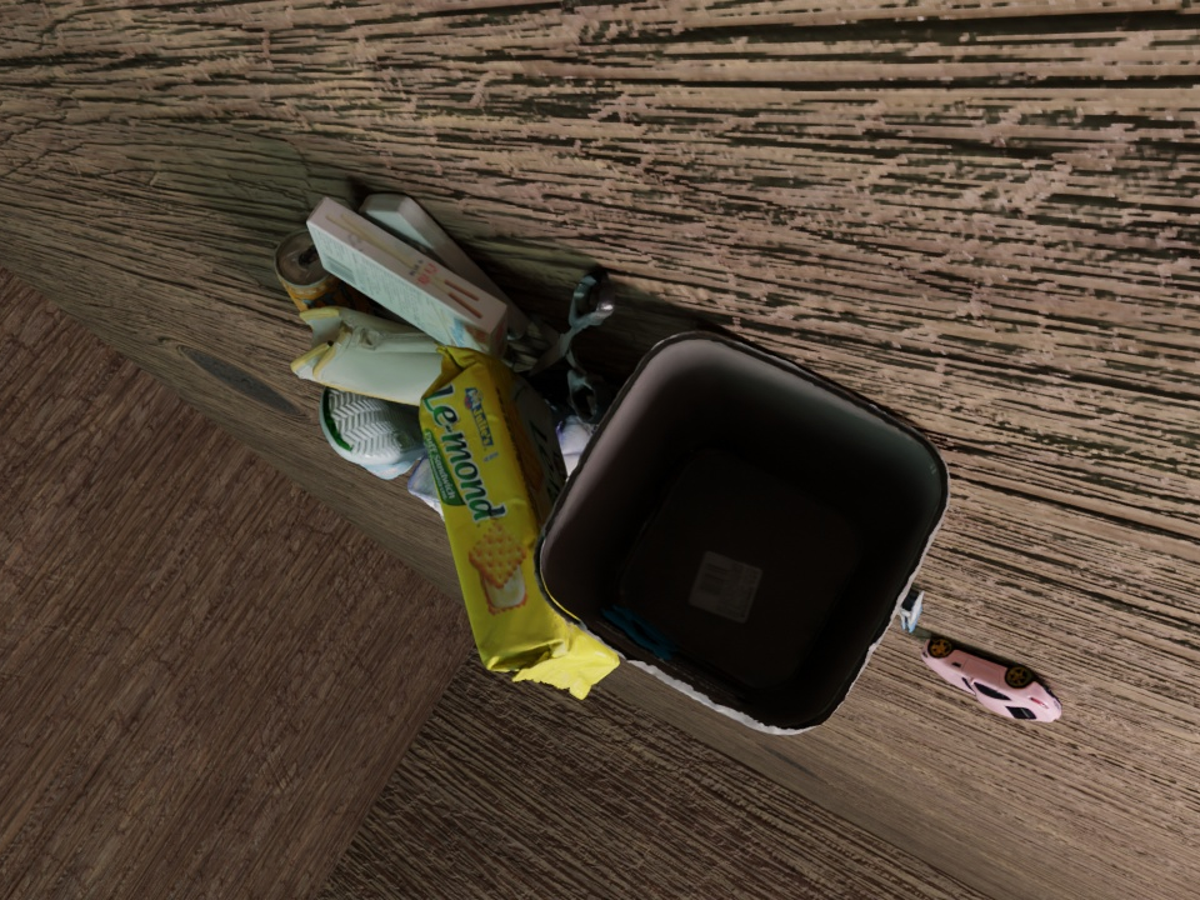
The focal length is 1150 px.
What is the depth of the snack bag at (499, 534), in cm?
81.2
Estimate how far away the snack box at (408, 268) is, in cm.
83.3
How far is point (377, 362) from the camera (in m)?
0.911
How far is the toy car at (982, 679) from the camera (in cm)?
96.8
